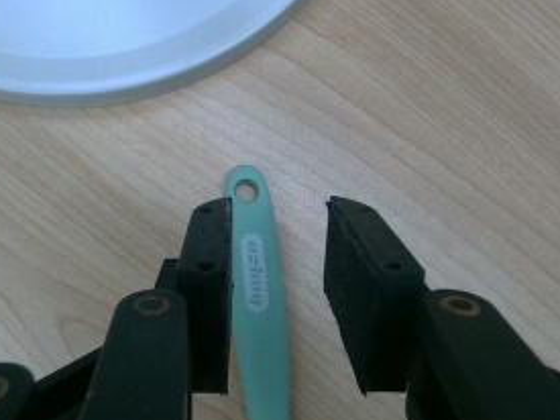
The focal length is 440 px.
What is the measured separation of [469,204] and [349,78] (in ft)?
0.198

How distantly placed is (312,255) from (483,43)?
9.7 centimetres

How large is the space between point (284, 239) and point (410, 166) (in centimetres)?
5.1

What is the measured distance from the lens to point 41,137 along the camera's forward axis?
0.144 m

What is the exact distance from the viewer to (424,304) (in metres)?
0.071

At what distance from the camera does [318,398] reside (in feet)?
0.488

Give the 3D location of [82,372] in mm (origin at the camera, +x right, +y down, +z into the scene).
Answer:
(-29, 24, 64)

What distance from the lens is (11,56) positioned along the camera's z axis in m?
0.134

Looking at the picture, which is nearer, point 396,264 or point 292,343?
point 396,264

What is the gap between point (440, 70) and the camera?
160 millimetres

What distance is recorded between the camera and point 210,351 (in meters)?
0.077

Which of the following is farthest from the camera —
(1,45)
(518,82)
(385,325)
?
(518,82)

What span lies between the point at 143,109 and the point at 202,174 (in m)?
0.030

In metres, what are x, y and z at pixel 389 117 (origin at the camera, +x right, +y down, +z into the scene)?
(0.038, -0.032, 0.157)

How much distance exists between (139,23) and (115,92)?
2.4 centimetres

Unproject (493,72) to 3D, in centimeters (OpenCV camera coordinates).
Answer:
(7.5, -4.9, 16.2)

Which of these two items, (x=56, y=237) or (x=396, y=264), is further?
(x=56, y=237)

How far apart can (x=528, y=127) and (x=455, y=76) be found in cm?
3.1

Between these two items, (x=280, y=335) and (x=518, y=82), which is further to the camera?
(x=518, y=82)

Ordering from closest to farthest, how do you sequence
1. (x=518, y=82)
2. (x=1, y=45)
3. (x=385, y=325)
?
(x=385, y=325)
(x=1, y=45)
(x=518, y=82)

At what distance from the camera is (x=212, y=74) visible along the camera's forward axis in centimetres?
15.1

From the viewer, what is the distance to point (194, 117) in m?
0.150

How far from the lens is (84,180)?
0.474 ft
